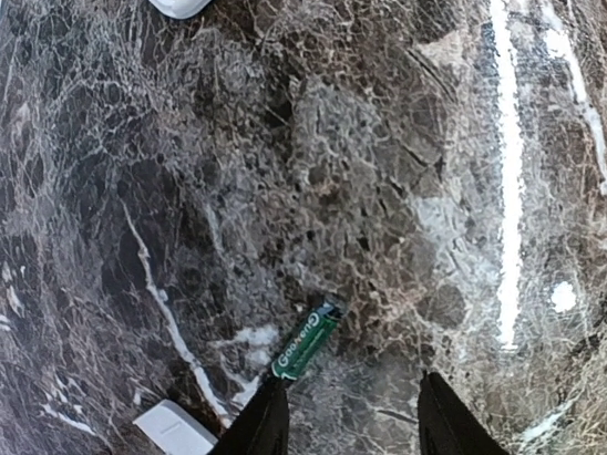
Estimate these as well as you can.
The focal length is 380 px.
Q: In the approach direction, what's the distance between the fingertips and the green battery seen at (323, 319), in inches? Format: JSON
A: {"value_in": 1}
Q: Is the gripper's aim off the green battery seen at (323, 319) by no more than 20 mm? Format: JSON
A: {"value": true}
